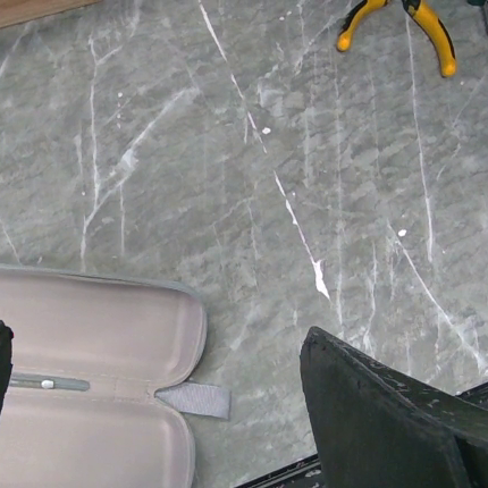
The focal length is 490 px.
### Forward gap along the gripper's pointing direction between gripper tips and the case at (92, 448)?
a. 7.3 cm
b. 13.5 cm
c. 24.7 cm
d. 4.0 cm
d.

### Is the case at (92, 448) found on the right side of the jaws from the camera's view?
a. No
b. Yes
a.

